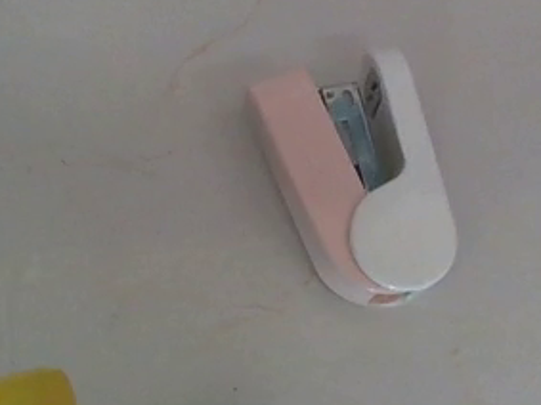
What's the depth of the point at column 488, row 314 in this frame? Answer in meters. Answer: 0.199
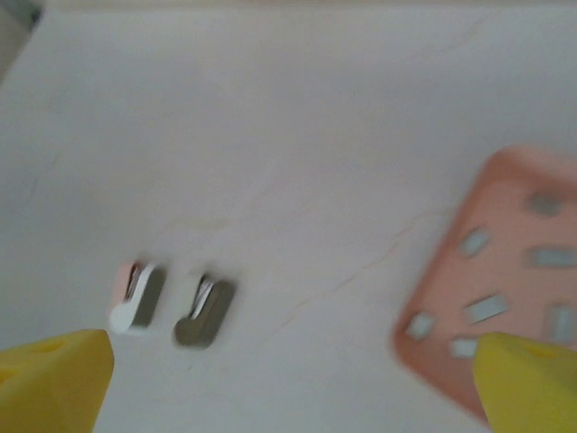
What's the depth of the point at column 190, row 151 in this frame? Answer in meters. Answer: 0.401
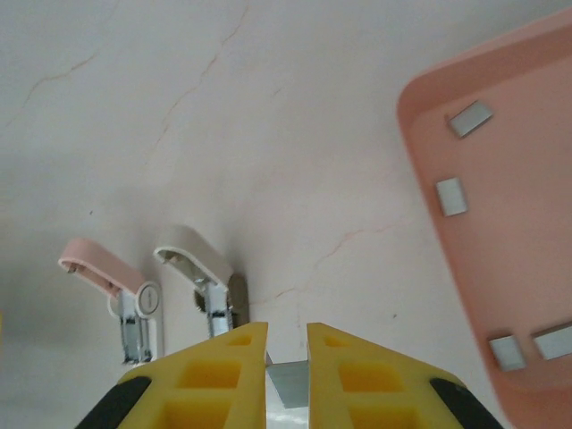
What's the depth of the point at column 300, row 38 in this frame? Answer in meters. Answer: 0.243
